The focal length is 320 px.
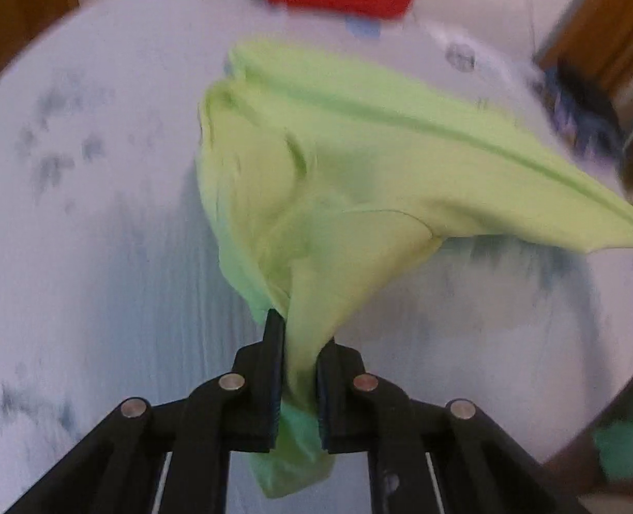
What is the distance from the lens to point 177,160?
0.934 ft

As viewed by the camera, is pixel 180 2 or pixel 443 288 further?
pixel 180 2

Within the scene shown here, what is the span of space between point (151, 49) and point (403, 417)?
1.641 feet

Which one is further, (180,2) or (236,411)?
(180,2)

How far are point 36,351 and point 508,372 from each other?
1.503 ft

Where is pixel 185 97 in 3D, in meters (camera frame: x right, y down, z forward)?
(-0.150, -0.185, 0.318)

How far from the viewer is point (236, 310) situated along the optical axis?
0.248 m

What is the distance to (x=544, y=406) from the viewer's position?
28.2cm

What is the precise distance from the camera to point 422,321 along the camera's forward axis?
0.286 m

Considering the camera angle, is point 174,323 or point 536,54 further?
point 536,54

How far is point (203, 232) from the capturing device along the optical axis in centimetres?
26.4

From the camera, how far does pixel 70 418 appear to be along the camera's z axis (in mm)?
175

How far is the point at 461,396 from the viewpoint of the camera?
267 millimetres

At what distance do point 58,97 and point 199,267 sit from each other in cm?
32.5

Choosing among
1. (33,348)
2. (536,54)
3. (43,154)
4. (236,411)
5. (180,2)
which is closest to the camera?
(236,411)

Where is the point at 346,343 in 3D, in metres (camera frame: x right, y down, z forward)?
(0.025, 0.072, 0.262)

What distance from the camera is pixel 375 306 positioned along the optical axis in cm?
28.1

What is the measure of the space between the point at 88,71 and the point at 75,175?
19.7 centimetres

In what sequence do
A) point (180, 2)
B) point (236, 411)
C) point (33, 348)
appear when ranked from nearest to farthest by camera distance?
point (236, 411), point (33, 348), point (180, 2)

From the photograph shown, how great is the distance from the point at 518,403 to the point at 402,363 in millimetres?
165

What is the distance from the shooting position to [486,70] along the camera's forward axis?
54.2 cm

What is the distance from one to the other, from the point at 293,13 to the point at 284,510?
2.250ft

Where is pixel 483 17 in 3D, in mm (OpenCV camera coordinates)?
(540, -732, 686)
